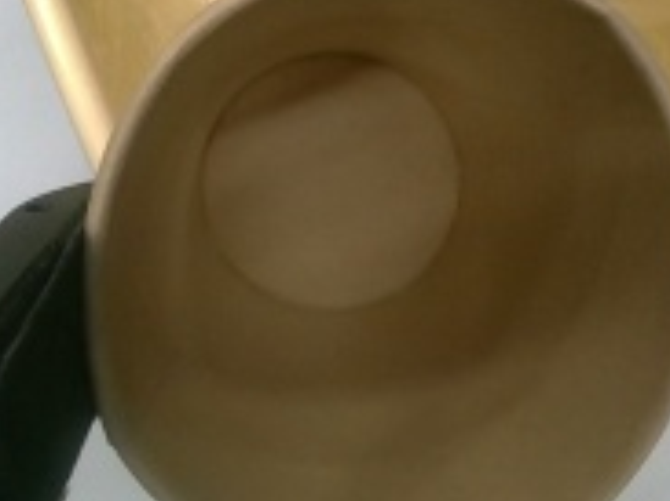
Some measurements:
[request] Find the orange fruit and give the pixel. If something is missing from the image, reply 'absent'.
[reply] absent
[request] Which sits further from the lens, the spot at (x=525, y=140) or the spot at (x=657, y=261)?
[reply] the spot at (x=525, y=140)
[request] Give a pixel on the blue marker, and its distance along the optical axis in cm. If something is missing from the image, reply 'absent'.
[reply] absent
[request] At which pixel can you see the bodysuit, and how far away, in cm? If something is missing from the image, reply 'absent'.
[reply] absent
